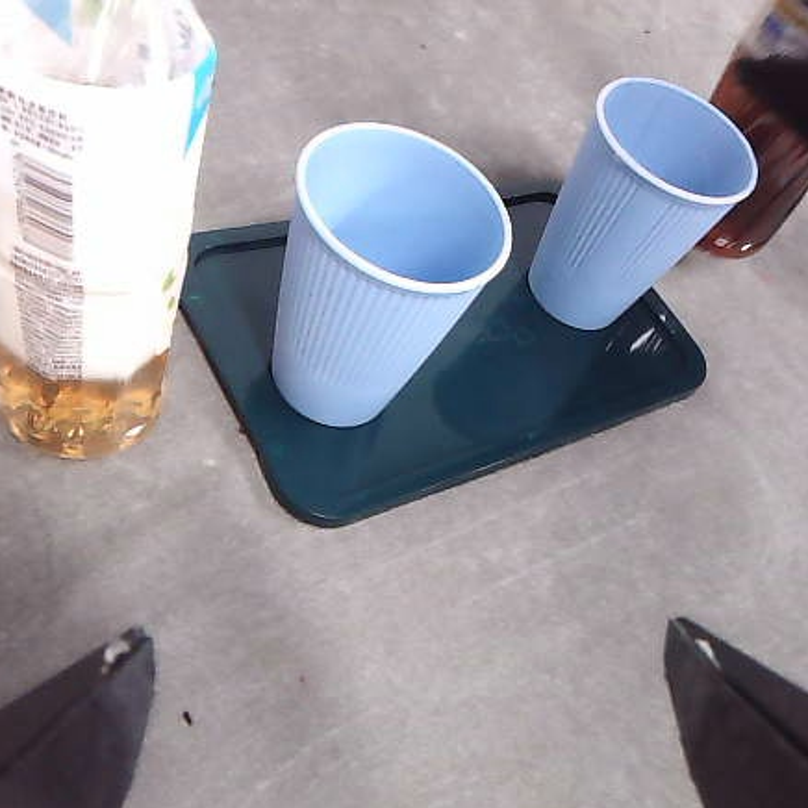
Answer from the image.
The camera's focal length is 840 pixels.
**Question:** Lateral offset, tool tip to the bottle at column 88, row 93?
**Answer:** Should be 0.077 meters left.

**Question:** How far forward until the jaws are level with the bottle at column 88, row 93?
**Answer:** About 0.109 meters.

